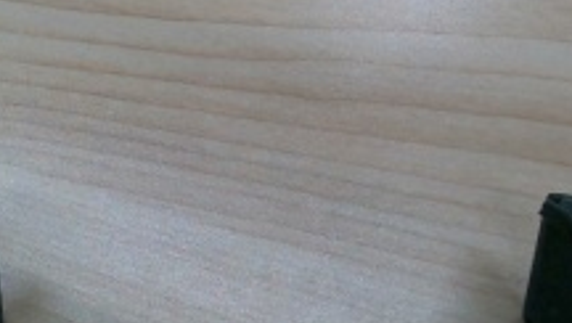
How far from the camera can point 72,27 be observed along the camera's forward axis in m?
0.12

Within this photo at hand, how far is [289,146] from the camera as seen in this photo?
11.4 cm

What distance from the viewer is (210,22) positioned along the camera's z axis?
0.13 m

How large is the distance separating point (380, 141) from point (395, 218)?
1.7cm

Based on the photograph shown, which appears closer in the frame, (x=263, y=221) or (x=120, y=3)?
(x=263, y=221)

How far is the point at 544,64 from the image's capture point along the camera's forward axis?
131mm

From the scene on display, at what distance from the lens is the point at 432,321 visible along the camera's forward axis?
100mm

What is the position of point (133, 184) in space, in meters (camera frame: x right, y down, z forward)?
(-0.029, 0.004, 0.107)

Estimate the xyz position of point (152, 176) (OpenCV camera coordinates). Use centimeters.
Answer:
(-2.6, 0.3, 10.8)

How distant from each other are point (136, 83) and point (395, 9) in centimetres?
6.1

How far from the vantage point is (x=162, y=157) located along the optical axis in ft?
0.36

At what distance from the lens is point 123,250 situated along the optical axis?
0.10 m

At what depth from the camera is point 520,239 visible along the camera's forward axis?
0.11m

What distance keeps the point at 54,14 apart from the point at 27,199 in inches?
1.83

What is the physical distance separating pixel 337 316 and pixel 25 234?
0.06 meters

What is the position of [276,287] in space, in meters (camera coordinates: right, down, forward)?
(-0.002, 0.022, 0.100)

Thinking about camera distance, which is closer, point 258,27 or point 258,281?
point 258,281

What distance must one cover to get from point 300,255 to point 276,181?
1.5 cm

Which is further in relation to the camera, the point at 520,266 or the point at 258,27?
the point at 258,27

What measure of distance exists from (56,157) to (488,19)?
0.10 meters

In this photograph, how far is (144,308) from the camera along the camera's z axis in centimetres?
9.5
